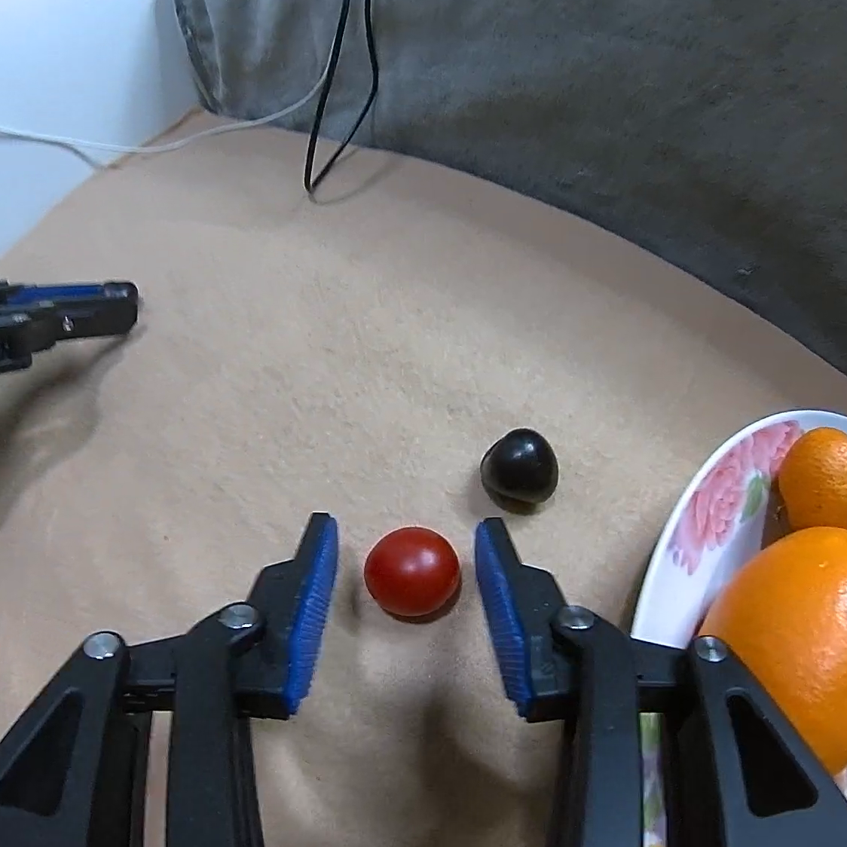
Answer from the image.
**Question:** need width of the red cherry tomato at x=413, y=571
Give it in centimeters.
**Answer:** Approximately 2.5 centimeters

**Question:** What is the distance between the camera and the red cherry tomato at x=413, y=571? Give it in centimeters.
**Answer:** Approximately 11.2 centimeters

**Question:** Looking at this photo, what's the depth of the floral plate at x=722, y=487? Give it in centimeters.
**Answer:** Approximately 11.4 centimeters

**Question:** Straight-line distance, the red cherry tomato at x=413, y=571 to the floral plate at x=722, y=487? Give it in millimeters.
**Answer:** Approximately 95 millimeters

